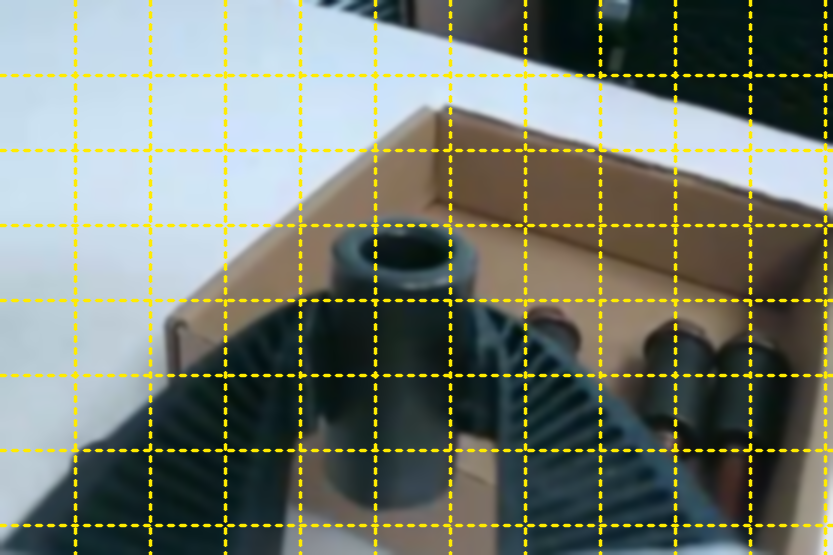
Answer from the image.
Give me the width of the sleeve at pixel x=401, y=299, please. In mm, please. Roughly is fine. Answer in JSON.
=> {"result_mm": 19}
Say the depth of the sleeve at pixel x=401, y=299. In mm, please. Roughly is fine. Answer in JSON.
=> {"result_mm": 112}
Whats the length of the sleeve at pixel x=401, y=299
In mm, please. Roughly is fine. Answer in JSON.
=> {"result_mm": 41}
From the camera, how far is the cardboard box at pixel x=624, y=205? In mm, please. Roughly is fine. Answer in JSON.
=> {"result_mm": 314}
